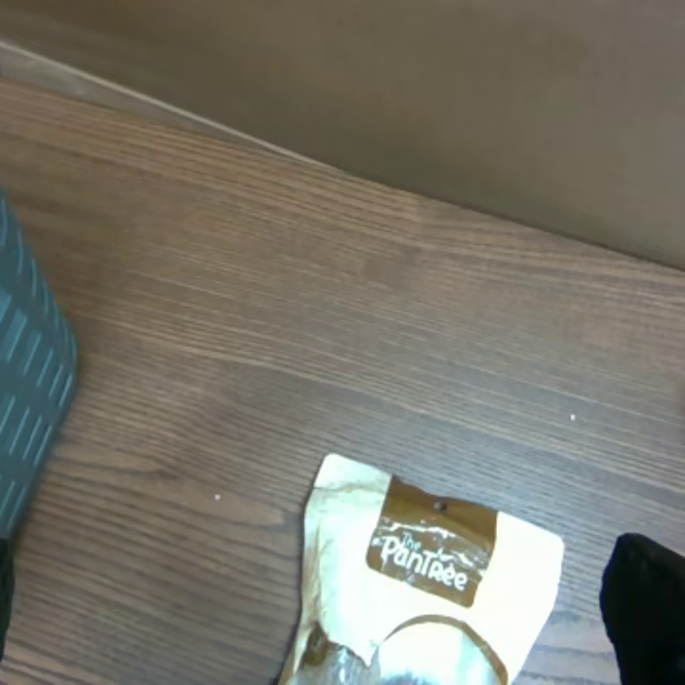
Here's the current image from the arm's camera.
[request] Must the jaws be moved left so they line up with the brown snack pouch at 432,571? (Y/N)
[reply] N.
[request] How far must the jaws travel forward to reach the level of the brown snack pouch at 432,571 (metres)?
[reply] 0.192
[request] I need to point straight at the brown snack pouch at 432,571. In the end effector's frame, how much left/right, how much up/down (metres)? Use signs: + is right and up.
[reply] [0.077, -0.203]
